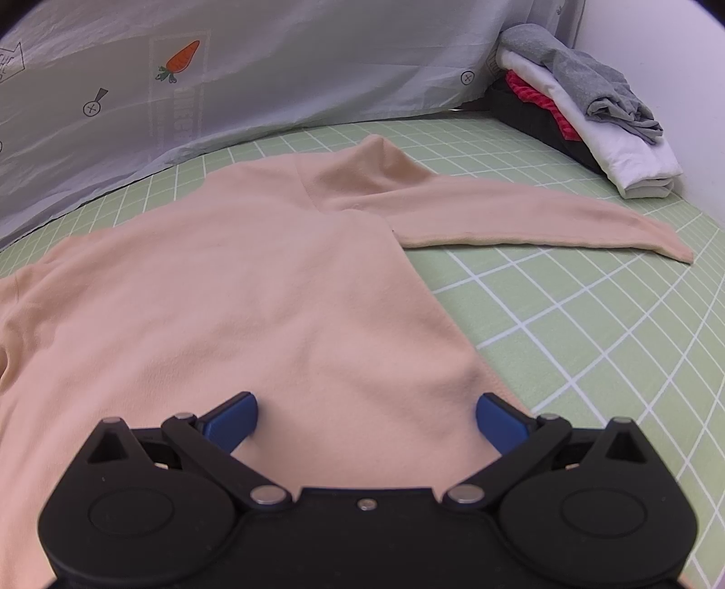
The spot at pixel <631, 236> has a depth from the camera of 0.270 metres.
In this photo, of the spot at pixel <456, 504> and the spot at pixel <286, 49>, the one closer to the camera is the spot at pixel <456, 504>.
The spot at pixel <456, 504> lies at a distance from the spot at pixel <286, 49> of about 0.522 metres.
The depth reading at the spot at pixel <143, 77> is 0.290 metres.
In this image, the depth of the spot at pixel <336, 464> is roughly 0.134 metres.
